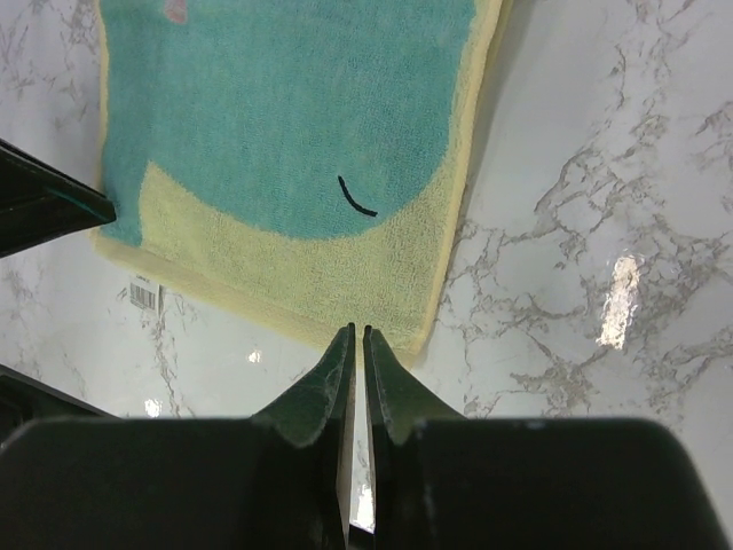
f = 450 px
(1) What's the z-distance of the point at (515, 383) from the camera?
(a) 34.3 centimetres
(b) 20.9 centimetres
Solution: (b)
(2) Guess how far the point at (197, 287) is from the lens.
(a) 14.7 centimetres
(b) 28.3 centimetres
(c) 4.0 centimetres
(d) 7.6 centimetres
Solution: (b)
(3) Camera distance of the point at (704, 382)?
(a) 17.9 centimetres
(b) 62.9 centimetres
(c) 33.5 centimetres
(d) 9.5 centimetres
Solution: (a)
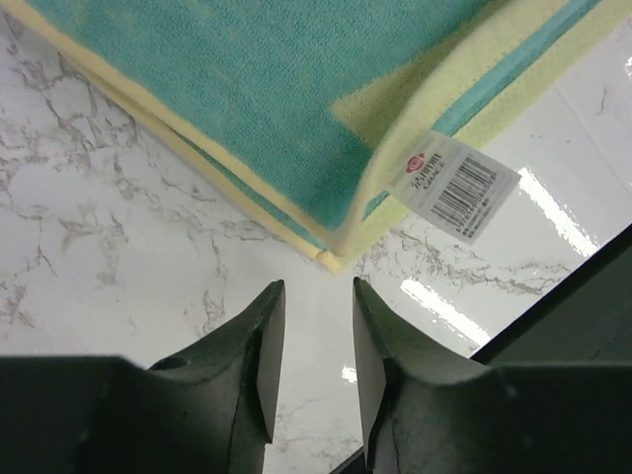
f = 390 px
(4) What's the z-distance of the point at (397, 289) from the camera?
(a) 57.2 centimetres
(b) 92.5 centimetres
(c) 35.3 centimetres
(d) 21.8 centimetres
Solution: (d)
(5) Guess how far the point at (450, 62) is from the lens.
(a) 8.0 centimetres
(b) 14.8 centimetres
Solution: (b)
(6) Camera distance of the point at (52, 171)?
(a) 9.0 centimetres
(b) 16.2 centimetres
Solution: (b)
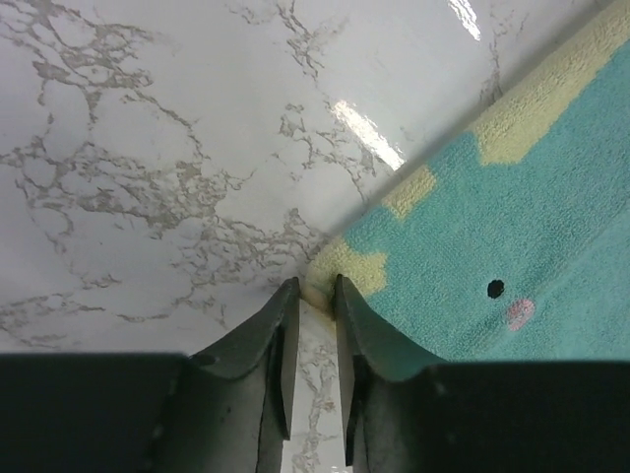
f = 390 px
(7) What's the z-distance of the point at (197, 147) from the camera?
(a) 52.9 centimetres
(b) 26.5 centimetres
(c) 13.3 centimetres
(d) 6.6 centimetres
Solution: (c)
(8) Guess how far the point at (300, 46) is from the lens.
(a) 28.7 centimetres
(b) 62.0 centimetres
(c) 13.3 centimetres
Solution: (c)
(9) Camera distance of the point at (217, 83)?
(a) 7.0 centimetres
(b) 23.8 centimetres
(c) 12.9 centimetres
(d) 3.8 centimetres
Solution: (c)
